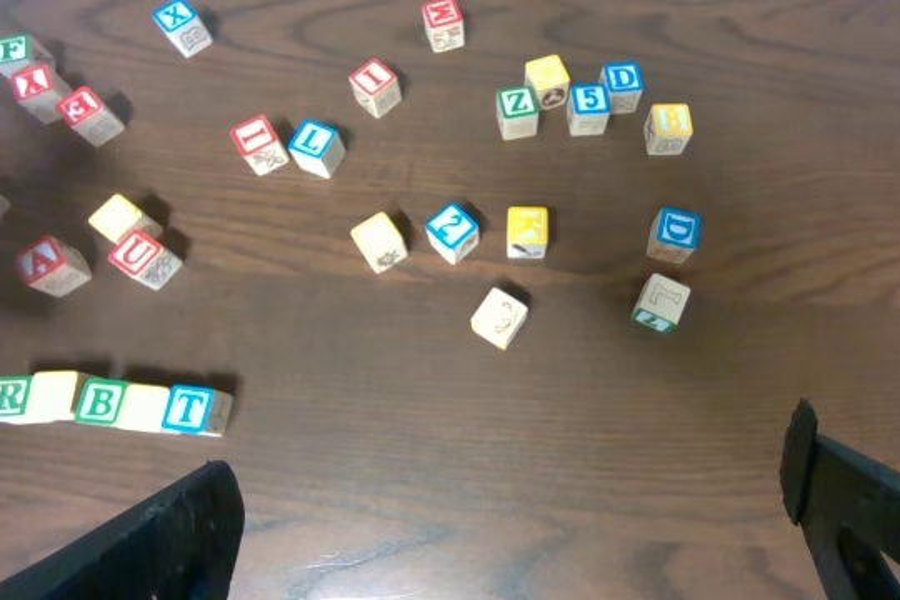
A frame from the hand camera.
Q1. If you packed items into a bag while scanning the picture left to right, would the pale block at 500,314 go in after the green block at 104,390?
A1. yes

Q2. If the image were flipped vertically, which would be further left, the pale block at 500,314 or the green block at 104,390?
A2. the green block

